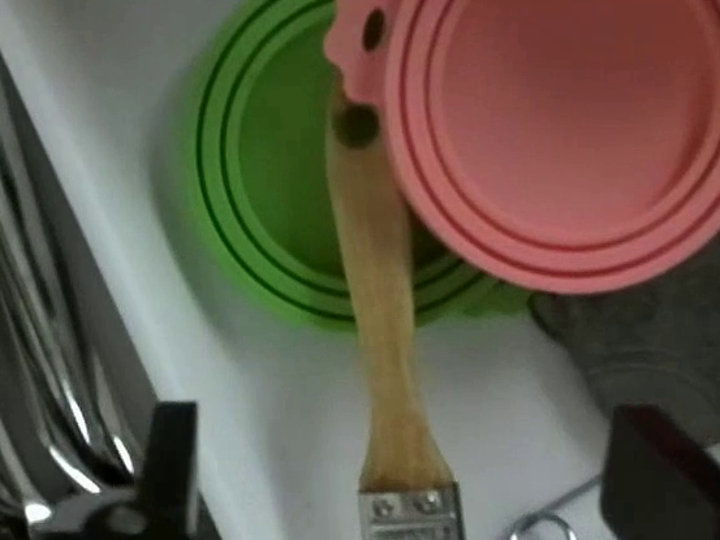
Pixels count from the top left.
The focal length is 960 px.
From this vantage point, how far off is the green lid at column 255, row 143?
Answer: Roughly 0.233m from the viewpoint.
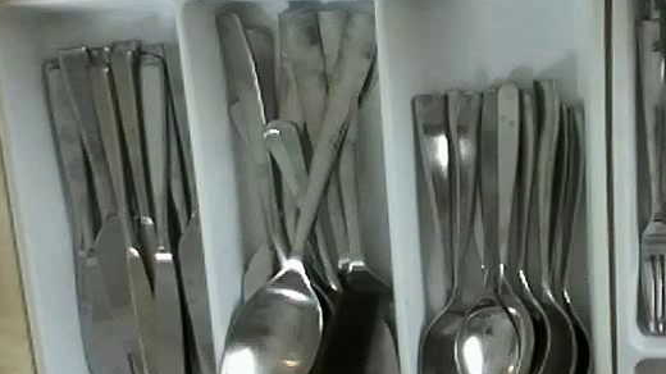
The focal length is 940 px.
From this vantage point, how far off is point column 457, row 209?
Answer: Roughly 0.564m from the viewpoint.
